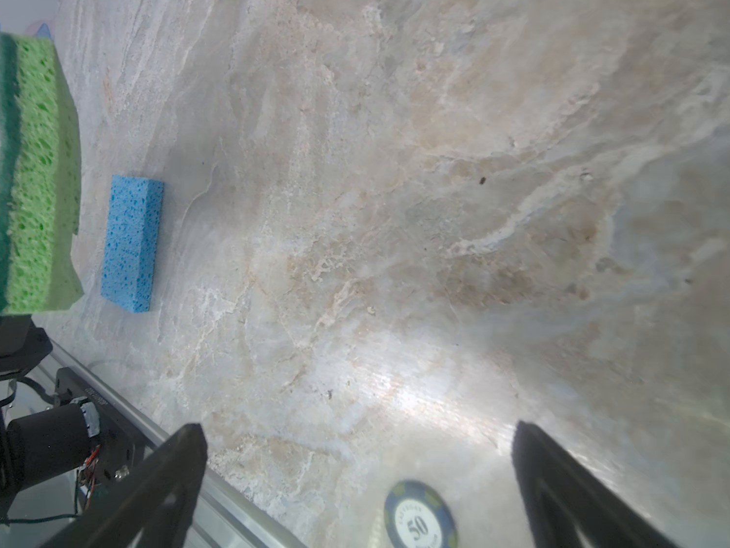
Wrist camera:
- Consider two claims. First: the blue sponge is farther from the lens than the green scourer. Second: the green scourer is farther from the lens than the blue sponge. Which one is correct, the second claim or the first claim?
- the first claim
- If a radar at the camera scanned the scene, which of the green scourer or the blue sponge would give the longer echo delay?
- the blue sponge
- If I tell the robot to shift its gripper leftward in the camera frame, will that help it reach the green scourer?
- yes
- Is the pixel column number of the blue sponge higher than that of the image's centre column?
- no
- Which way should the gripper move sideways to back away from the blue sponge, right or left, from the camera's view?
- right
